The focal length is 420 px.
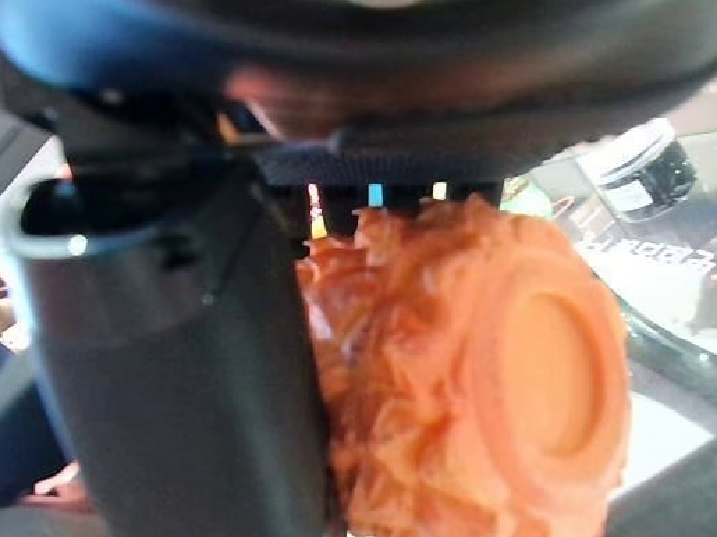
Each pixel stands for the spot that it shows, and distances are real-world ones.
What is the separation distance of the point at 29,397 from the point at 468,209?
0.440 ft

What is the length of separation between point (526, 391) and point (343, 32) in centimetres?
6.3

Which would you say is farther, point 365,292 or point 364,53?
point 365,292

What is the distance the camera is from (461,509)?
0.227 feet

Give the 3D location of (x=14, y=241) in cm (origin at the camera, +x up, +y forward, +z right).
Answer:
(0.3, 5.1, -4.1)

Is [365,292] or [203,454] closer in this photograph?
[203,454]

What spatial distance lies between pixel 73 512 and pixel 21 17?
0.11m

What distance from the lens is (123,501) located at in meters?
0.06

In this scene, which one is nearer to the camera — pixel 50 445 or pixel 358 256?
pixel 358 256

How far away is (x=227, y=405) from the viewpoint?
0.06 m

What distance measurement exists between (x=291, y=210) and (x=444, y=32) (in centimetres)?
4.6

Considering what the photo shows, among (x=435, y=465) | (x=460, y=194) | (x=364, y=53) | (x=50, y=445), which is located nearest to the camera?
(x=364, y=53)

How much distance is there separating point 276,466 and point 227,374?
1.8cm

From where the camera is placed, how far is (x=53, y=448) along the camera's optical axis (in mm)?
126

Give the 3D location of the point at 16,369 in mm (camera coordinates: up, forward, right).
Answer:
(-32, 130, -107)

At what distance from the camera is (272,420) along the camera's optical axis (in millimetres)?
65

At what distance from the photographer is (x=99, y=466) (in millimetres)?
60

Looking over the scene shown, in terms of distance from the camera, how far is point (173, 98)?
0.05 metres

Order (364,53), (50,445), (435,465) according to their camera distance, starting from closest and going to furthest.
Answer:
(364,53)
(435,465)
(50,445)

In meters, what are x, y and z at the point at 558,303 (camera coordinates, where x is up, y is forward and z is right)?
(-0.007, 0.081, 0.039)

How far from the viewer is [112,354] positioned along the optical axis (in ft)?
0.18

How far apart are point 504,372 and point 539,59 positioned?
48mm

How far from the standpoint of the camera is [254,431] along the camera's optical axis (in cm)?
6.3
